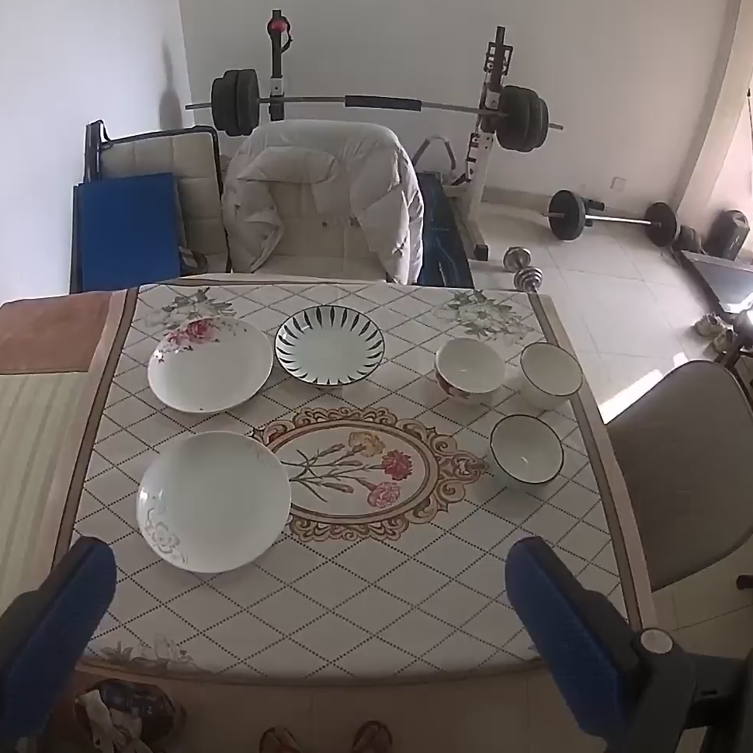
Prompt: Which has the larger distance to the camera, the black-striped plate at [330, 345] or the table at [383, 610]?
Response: The black-striped plate.

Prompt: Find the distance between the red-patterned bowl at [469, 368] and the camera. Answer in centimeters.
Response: About 70.9 centimeters.

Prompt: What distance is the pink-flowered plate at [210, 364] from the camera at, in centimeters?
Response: About 73.0 centimeters.

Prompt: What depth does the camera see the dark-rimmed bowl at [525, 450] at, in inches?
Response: About 24.5 inches.

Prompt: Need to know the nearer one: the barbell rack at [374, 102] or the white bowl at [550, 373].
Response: The white bowl.

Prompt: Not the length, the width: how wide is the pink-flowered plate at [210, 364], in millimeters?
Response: About 201 millimeters.

